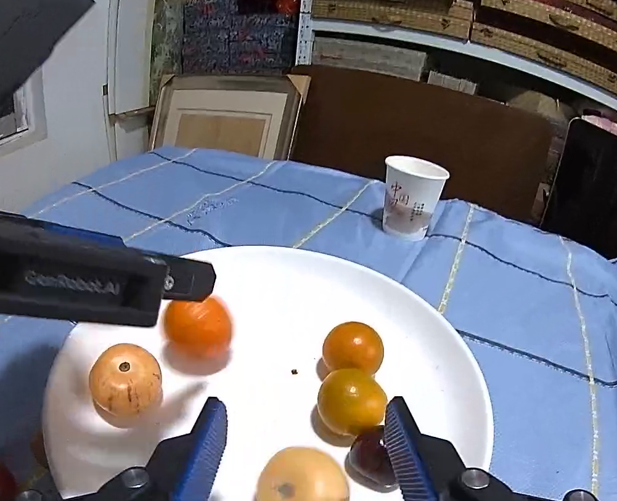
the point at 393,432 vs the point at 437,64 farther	the point at 437,64
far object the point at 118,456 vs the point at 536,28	the point at 536,28
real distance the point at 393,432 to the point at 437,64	130.4 centimeters
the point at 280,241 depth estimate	39.4 centimeters
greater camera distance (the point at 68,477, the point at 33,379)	the point at 33,379
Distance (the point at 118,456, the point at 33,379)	10.6 centimeters
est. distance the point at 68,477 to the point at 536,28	138.4 centimeters
